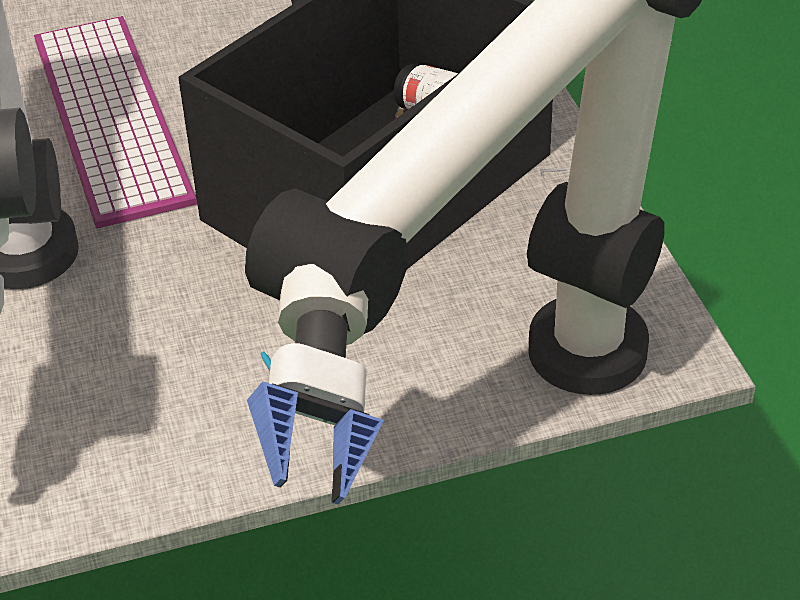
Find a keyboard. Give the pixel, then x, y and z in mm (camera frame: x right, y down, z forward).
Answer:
[113,123], at (-380, -234, 2126)

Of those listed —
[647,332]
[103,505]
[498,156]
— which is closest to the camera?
[103,505]

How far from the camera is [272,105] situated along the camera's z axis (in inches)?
78.51

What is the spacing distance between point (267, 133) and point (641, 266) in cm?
44.3

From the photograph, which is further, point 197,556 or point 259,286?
point 197,556

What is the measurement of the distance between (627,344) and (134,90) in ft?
2.634

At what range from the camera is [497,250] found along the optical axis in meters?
1.951

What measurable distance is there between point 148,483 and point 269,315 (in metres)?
0.276

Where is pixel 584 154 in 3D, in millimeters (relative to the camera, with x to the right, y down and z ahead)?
(186, -147, 1616)

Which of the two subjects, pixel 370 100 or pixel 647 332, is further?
pixel 370 100

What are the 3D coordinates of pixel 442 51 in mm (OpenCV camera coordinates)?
(56, -325, 2093)

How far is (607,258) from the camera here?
1.648 m

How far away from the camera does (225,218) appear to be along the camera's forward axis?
196.1 cm

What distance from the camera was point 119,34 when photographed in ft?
7.461

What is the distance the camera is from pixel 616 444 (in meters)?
2.581

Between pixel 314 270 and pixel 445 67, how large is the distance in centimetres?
76.4

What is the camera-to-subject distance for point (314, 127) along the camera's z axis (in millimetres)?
2084

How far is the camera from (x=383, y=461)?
1715 mm
